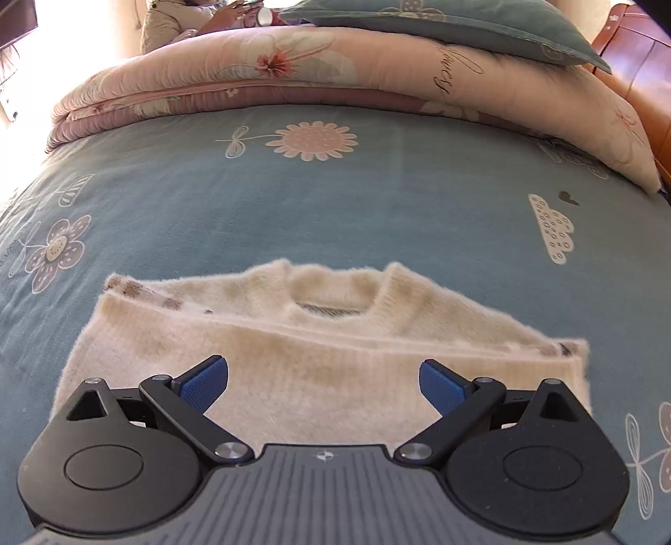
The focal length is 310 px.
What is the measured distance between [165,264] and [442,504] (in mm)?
353

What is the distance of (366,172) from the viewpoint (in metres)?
0.41

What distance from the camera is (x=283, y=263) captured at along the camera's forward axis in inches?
11.72

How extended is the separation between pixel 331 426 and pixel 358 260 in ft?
0.56

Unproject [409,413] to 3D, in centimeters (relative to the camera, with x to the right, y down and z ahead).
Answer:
(5.6, 8.3, 19.1)

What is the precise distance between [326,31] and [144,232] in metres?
0.52

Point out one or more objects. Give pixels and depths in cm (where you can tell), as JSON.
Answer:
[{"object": "bed sheet", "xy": [293, 209], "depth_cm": 36.7}, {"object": "folded pink floral quilt", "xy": [335, 71], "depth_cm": 48.3}, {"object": "teal pillow", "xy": [453, 29]}]

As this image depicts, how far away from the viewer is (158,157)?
0.50 metres

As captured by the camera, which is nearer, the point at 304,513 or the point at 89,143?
the point at 304,513

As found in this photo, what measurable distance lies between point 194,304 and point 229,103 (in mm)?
560

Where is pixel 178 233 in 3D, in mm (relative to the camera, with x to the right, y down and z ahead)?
(-180, -67, 354)

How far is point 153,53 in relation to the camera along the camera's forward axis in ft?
1.77

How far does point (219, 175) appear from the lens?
0.43 m

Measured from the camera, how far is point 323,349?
21.9 cm

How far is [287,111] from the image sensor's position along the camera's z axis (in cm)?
56.4

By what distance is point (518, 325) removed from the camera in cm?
23.1

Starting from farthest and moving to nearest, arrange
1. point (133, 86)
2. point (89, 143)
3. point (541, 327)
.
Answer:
point (89, 143)
point (133, 86)
point (541, 327)

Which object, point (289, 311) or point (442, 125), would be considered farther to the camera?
point (442, 125)
